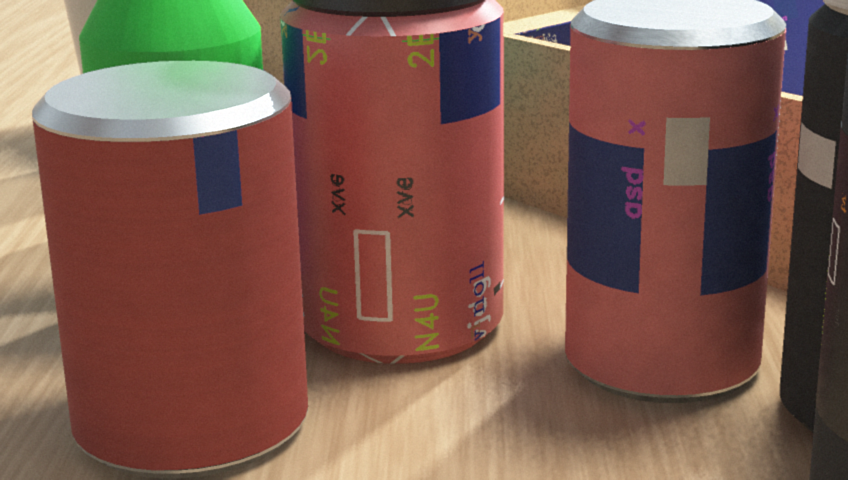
If I'm looking through this camera, how far away is the can near (671, 193)? -> About 0.420 m.
Give me the range from the camera to the surface at (204, 182). -> 0.378 m, roughly.
Say how far the surface at (641, 38) is from the can near (671, 193). -> They're about 0.048 m apart.
For the log: distance between the surface at (847, 17) and the surface at (447, 171)? -> Best guess: 0.136 m.
How much extra distance from the camera does the surface at (447, 171) have compared with the surface at (847, 17)? -> Approximately 0.072 m.
